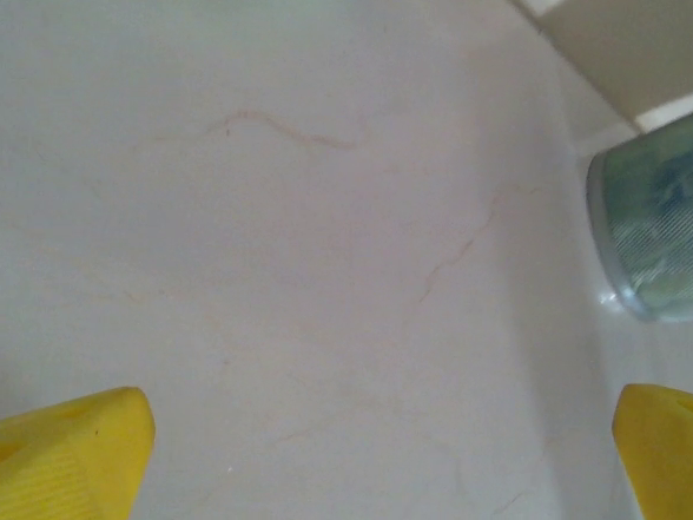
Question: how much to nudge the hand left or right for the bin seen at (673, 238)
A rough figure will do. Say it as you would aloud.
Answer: twenty-eight centimetres to the right

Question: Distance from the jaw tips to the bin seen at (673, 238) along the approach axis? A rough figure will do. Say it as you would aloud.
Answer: thirty-three centimetres

